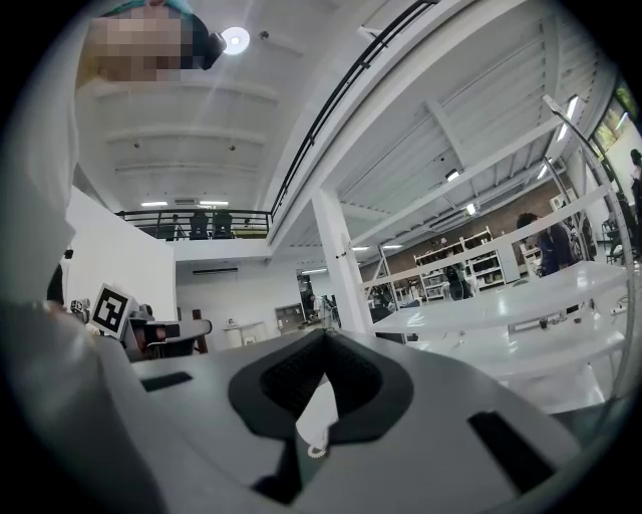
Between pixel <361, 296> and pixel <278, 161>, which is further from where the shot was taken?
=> pixel <278, 161>
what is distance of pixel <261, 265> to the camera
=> 460 centimeters
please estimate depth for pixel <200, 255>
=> 288 centimeters
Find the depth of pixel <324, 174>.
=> 160 centimeters
